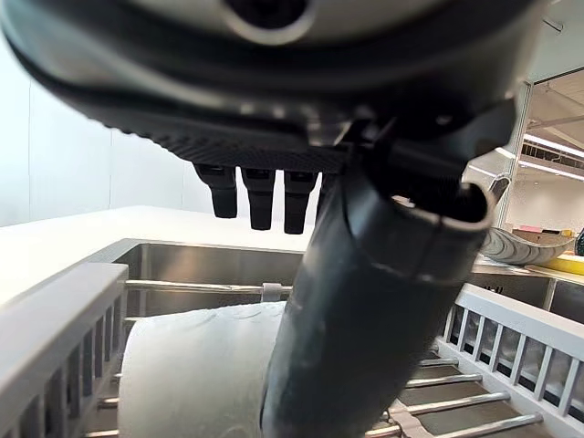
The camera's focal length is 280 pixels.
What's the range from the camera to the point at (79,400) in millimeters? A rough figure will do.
123
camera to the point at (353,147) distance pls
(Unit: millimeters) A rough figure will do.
61
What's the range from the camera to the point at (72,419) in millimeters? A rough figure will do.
115
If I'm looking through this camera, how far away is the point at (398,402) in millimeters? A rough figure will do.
181
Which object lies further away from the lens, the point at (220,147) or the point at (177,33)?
point at (220,147)
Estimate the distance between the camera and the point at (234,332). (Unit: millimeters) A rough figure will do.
117
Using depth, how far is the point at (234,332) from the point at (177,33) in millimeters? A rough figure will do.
105
